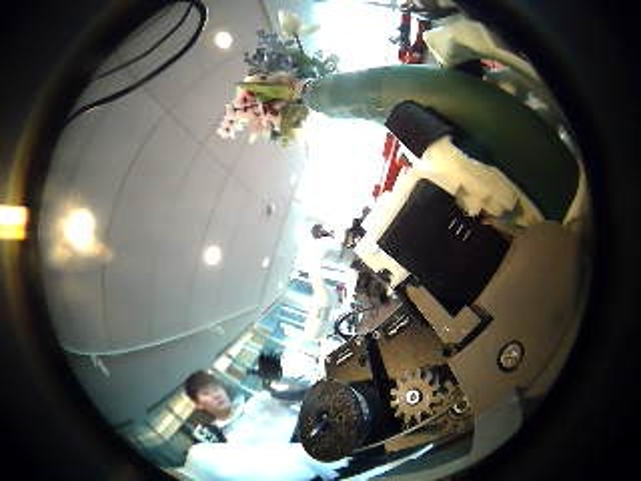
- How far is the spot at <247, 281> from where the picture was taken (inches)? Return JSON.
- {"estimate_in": 100.9}
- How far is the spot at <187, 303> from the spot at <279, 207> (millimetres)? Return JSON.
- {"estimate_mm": 2459}
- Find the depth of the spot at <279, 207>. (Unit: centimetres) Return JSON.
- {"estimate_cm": 320.7}
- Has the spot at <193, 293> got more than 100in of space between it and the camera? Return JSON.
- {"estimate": false}
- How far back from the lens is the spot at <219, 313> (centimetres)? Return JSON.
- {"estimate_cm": 191.1}
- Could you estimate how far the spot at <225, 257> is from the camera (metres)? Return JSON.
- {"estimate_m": 1.946}
